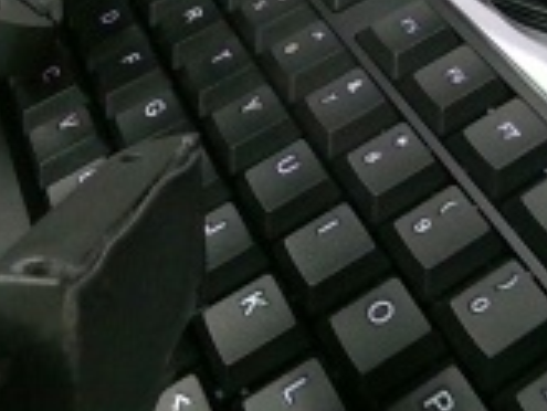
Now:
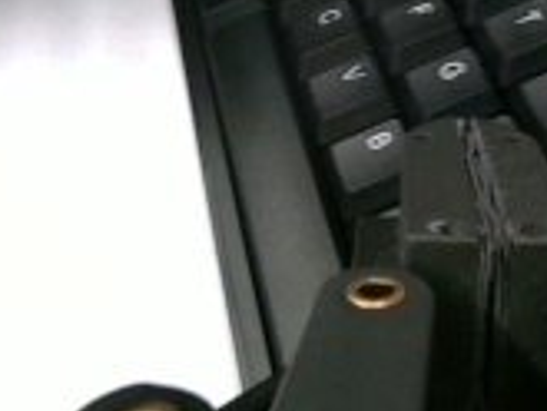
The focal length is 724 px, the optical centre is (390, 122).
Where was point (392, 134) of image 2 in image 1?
[100, 170]
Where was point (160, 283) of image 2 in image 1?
out of view
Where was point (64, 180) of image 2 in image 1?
out of view
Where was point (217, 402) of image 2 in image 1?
out of view
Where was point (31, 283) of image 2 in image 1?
out of view
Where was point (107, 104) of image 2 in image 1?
out of view
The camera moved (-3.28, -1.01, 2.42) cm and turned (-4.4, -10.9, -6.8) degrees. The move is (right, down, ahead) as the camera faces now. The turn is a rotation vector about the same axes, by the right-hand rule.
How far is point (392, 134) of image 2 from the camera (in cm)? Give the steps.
In image 1: (100, 170)
Lens distortion: small
With the camera's turn undone = (100, 170) rotated by (4.4, 10.9, 6.8) degrees = (250, 88)
Parallax in x = 250 − 392 = -142 px
Pixels from centre = 250 − 390 = -140 px
Depth = (focal length × move right − pixels from centre × move ahead) / parallax = (724 × (-3.28) − (-140) × 2.42) / (-142) = (-2374.72 − (-338.8)) / (-142) = -2035.92 / (-142) = 14.3 cm
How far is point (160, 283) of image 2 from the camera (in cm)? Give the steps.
In image 1: out of view, so can't triangulate
Estimated depth ≈ 15.4 cm
